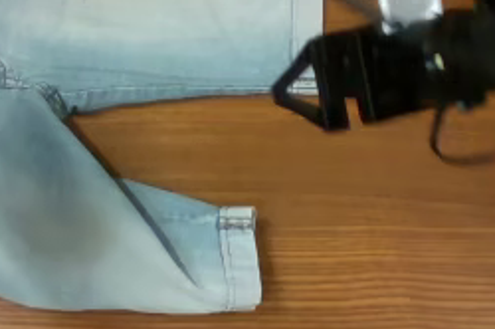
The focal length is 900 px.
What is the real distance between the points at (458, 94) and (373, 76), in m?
0.056
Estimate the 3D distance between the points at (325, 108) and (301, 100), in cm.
4.4
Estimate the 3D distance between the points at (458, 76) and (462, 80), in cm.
0.7
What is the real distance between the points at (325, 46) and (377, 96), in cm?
4.8
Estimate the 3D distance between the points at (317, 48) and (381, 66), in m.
0.044
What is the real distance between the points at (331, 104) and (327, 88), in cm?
1.2
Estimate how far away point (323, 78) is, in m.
0.614
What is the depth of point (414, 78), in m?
0.599
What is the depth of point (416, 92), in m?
0.606
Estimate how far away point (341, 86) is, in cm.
61.6
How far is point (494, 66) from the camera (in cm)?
49.8
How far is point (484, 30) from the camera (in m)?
0.502
